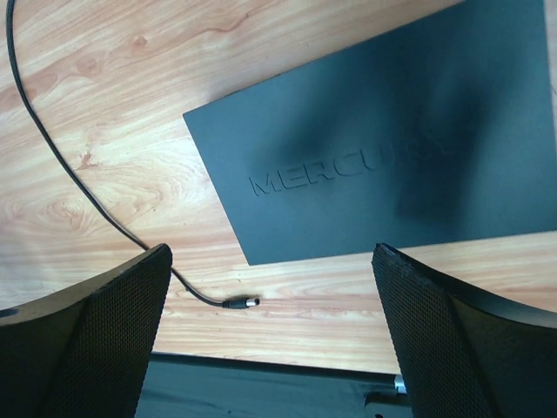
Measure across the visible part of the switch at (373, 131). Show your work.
Real size ≈ 15.9 cm
Endpoints: (198, 151), (551, 111)
Size in pixels = √((551 - 198)² + (151 - 111)²) = 355 px
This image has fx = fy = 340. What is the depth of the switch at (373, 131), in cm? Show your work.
Distance = focal length · real size / size in pixels = 340 · 15.9 / 355 = 15.2 cm
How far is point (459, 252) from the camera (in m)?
0.186
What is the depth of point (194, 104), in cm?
20.6
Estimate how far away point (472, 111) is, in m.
0.132
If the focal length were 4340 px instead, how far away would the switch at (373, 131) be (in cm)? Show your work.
Distance = focal length · real size / size in pixels = 4340 · 15.9 / 355 = 194.4 cm
